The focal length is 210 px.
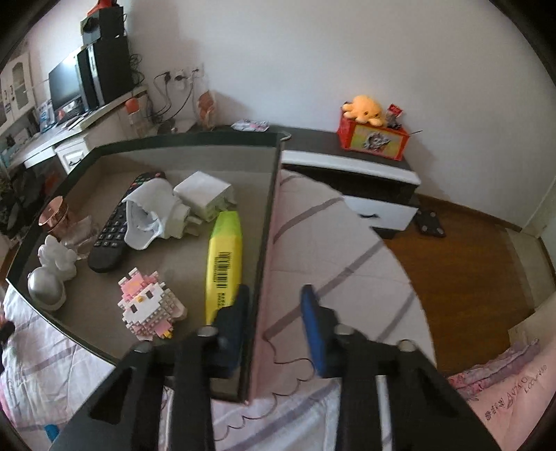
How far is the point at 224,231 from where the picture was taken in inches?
6.65

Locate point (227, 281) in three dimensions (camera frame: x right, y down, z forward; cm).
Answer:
(-3.2, 3.1, 14.6)

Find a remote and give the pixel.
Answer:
(111, 229)

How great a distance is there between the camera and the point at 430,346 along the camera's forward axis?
0.127 meters

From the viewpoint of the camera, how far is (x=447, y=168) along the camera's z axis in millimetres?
1056

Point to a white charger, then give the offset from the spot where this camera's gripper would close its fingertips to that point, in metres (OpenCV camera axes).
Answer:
(205, 196), offset (-0.063, -0.074, 0.058)

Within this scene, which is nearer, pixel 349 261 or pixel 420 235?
pixel 349 261

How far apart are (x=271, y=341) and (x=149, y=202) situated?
14.0cm

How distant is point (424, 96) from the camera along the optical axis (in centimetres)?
75.6

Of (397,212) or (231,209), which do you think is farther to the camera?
(397,212)

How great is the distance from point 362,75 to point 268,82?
1.567 feet

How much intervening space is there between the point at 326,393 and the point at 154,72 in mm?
1406

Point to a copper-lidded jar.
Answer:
(56, 215)

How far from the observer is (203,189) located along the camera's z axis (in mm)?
192

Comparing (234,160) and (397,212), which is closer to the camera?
(234,160)

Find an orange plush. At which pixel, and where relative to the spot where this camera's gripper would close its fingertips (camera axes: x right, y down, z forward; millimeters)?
(365, 109), offset (402, -599, 627)

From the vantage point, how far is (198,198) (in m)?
0.185

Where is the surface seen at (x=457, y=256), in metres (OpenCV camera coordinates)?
(1.235, 0.124, 1.043)

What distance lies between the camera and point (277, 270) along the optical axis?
16.9 centimetres

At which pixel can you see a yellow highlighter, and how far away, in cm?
(224, 260), 15.5 cm

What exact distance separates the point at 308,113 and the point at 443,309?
128.0cm

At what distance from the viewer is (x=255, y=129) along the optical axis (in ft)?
3.171

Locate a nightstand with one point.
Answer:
[348,180]
